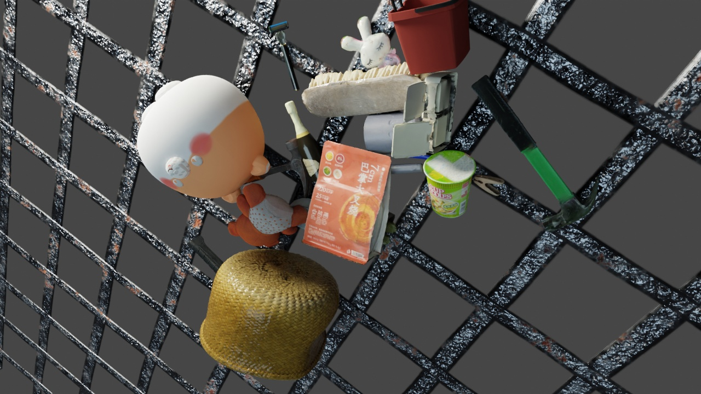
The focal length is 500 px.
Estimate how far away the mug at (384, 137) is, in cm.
100.5
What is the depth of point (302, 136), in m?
1.099
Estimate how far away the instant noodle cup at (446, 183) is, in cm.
98.5
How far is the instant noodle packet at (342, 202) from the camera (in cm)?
103.3
